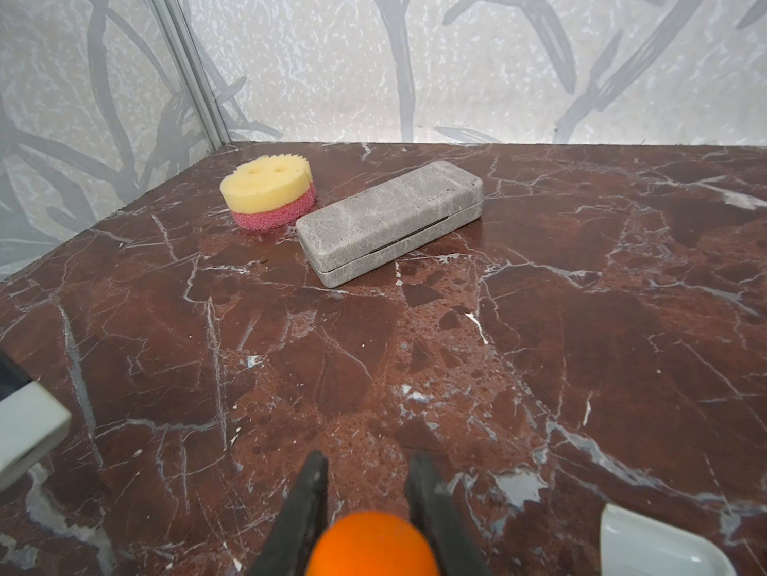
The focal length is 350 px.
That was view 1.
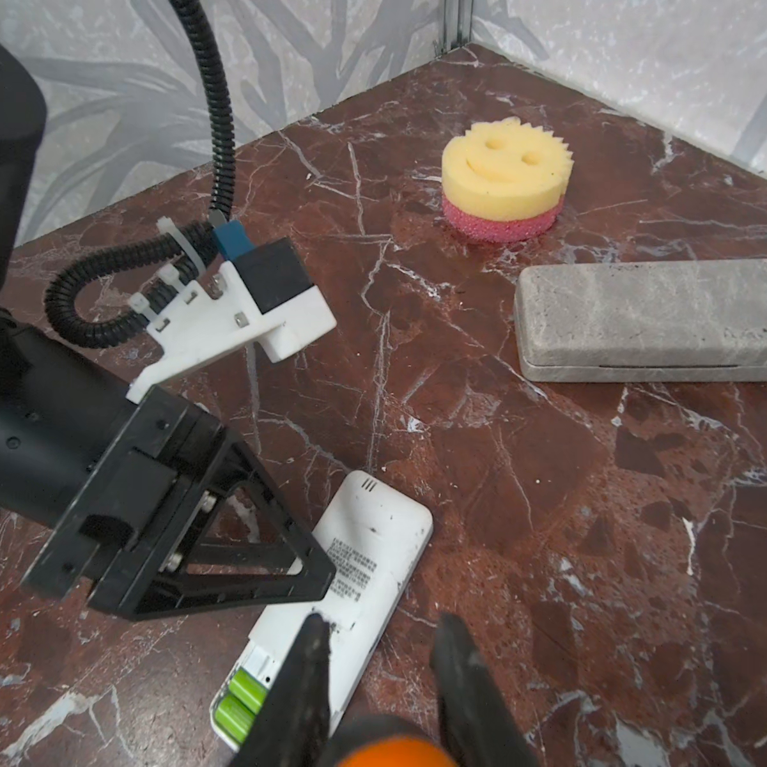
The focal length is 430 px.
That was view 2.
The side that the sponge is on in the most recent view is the right.
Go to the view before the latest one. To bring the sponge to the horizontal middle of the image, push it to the right.
